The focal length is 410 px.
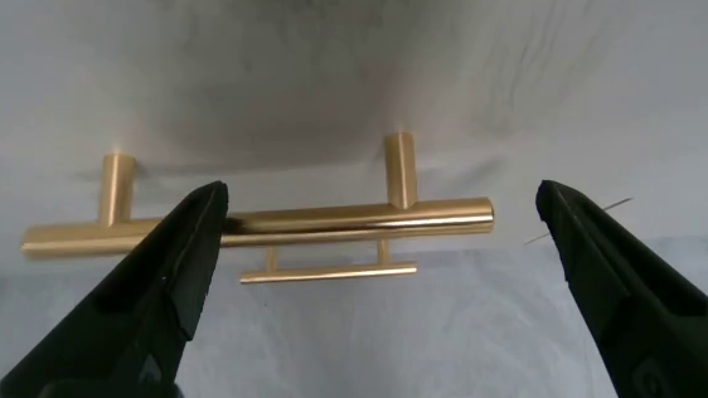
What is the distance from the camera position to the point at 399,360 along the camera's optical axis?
0.559 m

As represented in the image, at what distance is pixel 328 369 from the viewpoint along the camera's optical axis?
55.7cm

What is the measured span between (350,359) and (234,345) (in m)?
0.162

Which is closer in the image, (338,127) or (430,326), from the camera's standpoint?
(338,127)

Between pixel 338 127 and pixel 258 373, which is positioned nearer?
pixel 338 127

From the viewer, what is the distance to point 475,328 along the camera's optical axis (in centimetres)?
57.0

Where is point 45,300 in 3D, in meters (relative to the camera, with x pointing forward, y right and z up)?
(0.600, -0.458, -0.151)

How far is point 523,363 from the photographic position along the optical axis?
557 millimetres

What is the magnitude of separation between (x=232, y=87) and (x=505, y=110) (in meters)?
0.134

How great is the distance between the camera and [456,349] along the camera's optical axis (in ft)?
1.846

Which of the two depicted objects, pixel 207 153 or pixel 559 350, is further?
pixel 559 350

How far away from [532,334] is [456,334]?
4.15 inches

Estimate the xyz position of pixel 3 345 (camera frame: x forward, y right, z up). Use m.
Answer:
(0.583, -0.507, -0.212)

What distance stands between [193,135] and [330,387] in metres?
0.449

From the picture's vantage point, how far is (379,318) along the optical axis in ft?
1.887

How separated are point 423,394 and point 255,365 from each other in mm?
232

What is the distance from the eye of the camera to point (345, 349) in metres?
0.564

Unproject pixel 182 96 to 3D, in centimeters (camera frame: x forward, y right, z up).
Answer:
(18.0, -7.6, 4.5)

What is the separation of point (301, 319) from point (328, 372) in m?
0.080

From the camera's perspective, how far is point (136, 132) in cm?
20.3

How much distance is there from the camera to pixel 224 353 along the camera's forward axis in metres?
0.565
